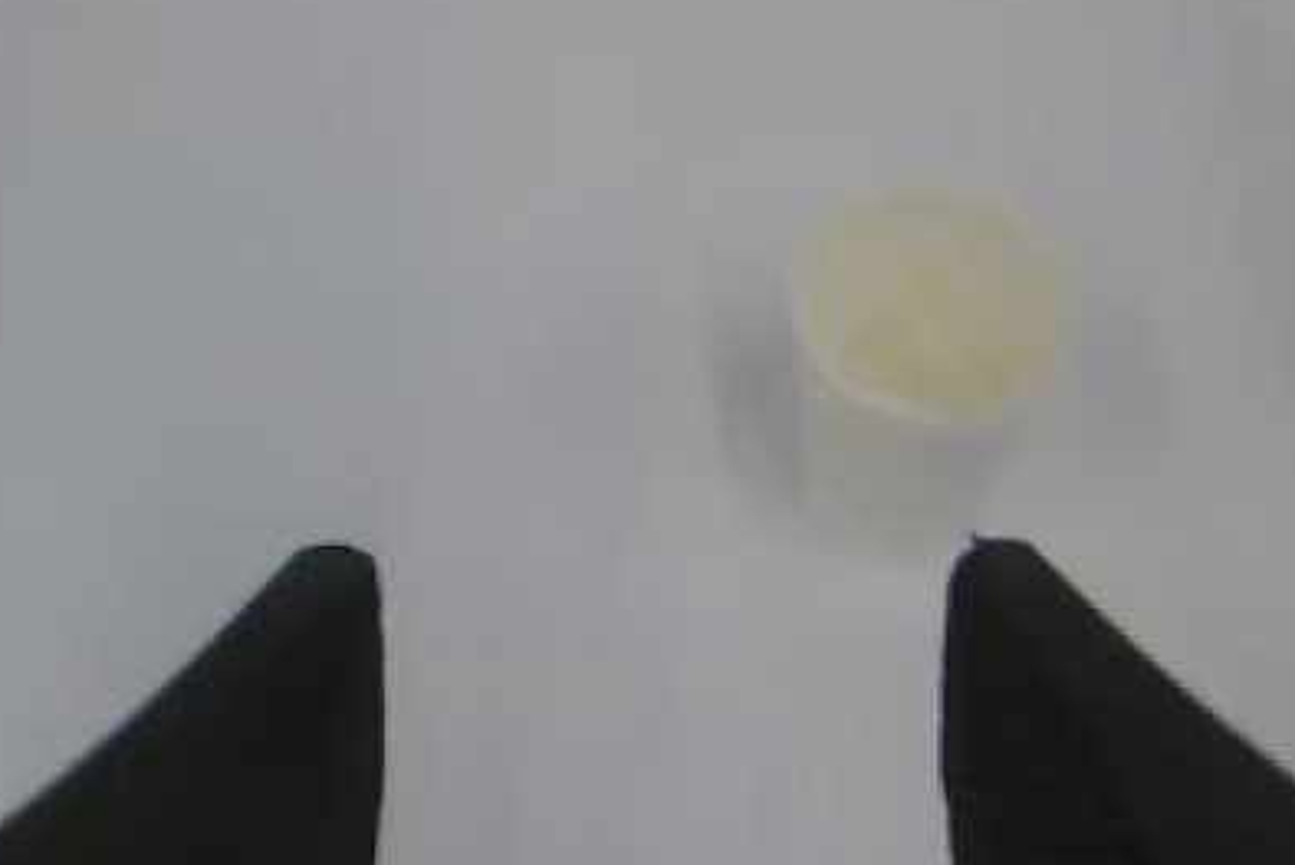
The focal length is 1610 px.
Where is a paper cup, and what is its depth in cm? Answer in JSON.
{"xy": [944, 393], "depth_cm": 39.8}
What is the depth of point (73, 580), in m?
0.436
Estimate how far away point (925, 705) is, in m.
0.416
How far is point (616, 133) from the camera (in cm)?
54.5
